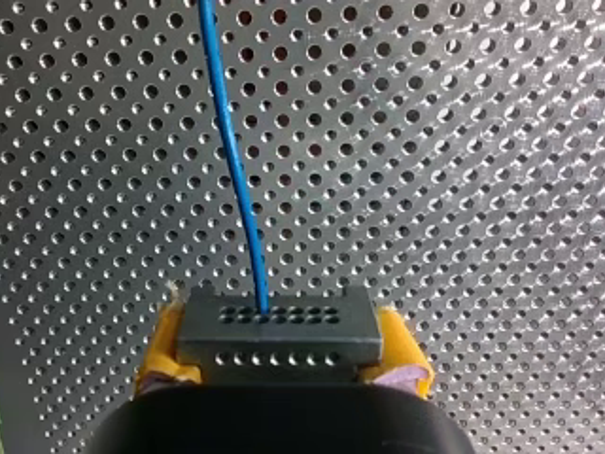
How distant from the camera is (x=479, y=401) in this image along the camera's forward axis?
1.536 feet

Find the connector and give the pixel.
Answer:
[278,328]

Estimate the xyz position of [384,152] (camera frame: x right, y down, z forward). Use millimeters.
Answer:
(52, -48, 369)

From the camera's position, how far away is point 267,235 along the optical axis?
395mm

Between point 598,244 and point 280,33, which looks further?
point 598,244

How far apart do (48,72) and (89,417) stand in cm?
29.0

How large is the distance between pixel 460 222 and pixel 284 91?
14.8 cm

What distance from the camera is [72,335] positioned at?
0.432 metres

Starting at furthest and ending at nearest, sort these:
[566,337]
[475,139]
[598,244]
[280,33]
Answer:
[566,337] → [598,244] → [475,139] → [280,33]

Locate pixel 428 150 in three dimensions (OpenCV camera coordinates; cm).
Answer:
(8.0, -4.9, 36.9)

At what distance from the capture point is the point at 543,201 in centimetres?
38.7

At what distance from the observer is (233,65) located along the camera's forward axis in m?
0.342

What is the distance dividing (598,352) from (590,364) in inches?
0.46

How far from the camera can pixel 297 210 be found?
387mm

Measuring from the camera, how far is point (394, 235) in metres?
0.397

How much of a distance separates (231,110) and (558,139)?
20.5 cm

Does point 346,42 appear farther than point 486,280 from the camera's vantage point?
No

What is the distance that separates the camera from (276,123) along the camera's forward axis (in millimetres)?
360
